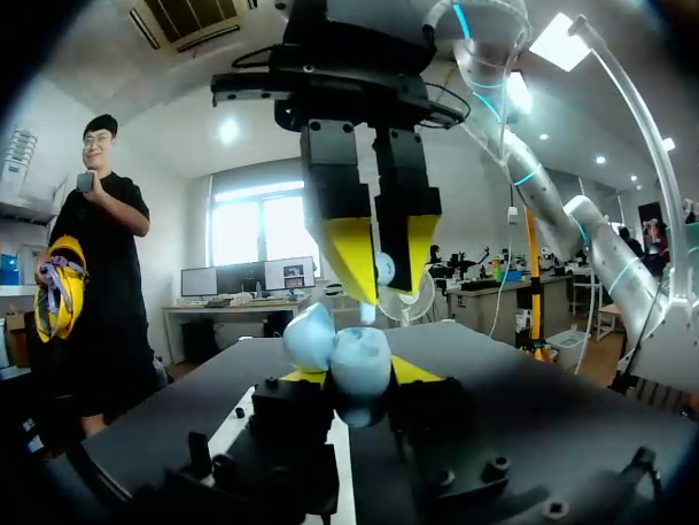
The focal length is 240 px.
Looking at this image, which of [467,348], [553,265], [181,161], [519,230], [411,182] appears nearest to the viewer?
[411,182]

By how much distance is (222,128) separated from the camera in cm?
197.3

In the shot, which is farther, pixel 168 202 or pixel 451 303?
pixel 168 202

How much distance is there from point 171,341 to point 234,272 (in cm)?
120.5

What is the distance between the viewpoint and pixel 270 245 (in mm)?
2882

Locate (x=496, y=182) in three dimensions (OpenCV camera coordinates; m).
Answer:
(2.003, -1.119, 2.745)

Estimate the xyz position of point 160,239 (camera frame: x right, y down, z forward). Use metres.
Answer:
(-2.256, -0.283, 2.214)

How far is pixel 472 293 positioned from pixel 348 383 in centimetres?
157.9

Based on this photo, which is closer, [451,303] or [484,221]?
[451,303]

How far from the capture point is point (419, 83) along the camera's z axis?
0.292 feet

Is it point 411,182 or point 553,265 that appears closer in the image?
point 411,182

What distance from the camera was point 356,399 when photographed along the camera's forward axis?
0.079 m

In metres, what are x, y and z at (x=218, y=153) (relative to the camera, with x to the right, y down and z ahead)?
(-1.587, -1.314, 2.392)

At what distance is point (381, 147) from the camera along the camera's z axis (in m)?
0.103

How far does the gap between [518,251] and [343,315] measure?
7.921 ft

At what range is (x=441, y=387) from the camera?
6.7cm

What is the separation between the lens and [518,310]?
4.887 ft

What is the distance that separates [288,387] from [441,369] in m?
0.377

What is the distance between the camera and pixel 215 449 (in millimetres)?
168

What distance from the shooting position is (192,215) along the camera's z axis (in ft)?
9.140

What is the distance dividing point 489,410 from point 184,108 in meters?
2.670

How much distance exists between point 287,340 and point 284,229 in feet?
9.665

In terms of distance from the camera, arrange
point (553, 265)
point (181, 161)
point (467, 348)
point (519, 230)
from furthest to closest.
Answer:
1. point (519, 230)
2. point (181, 161)
3. point (553, 265)
4. point (467, 348)
